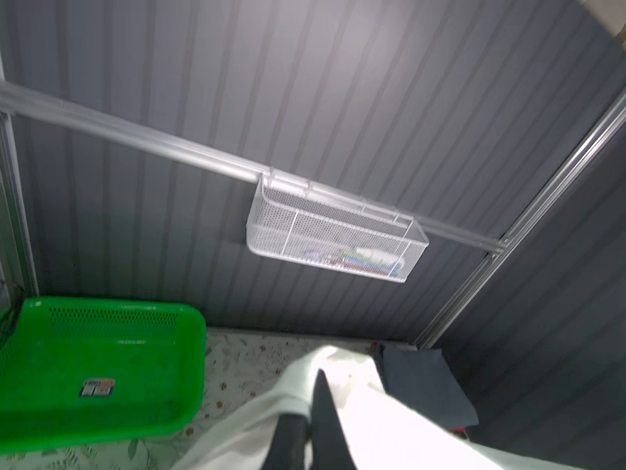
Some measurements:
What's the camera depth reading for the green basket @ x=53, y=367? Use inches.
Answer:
The green basket @ x=53, y=367 sits about 20.5 inches away.
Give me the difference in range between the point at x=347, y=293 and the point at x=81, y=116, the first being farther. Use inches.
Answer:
It's 15.2 inches deeper.
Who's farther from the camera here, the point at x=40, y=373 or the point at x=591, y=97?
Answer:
The point at x=591, y=97, it's more distant.
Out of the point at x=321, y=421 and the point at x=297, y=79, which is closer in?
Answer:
That would be the point at x=321, y=421.
